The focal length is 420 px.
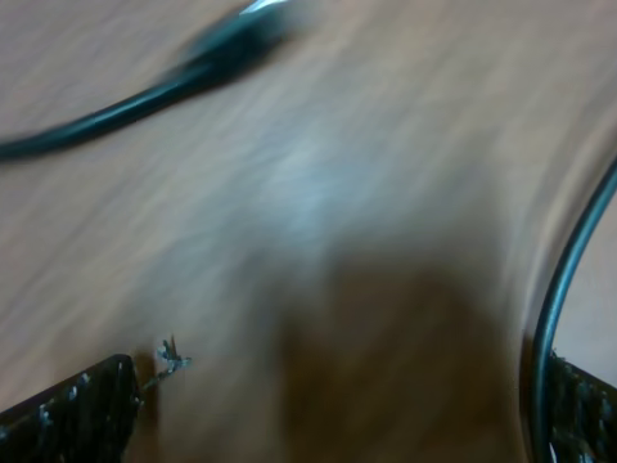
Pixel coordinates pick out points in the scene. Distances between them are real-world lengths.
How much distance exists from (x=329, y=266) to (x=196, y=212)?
0.04m

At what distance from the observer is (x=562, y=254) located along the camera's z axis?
9.5cm

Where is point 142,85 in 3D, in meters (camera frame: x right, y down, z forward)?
(-0.042, -0.037, 0.110)

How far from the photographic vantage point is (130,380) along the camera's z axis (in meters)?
0.10

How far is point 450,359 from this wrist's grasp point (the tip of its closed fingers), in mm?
27

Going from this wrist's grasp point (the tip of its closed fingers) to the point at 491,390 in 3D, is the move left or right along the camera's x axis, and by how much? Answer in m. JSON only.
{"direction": "right", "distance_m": 0.036}

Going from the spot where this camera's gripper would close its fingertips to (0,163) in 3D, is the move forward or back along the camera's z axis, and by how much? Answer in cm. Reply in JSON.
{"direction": "forward", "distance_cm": 1.8}

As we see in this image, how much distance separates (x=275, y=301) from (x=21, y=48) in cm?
9.4

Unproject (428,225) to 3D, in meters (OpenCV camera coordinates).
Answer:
(0.029, -0.001, 0.099)

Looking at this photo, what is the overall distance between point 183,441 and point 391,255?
0.07m

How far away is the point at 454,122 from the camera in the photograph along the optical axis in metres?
0.10

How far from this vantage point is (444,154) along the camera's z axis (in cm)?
10.0

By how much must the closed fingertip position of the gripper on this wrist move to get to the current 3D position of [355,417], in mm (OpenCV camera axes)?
(4, 10, 3)

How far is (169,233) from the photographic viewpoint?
0.349ft

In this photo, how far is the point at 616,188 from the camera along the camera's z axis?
0.310 feet

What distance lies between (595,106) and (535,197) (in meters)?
0.03

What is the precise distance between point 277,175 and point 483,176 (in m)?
0.05

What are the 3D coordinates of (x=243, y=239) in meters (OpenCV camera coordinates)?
(-0.016, 0.002, 0.104)

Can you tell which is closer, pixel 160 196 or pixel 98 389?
pixel 98 389

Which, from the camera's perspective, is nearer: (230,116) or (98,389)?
(98,389)

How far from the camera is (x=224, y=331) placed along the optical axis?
0.337 feet

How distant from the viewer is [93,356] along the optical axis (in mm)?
106

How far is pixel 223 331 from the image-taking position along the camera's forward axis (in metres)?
0.10

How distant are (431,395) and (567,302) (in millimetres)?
39
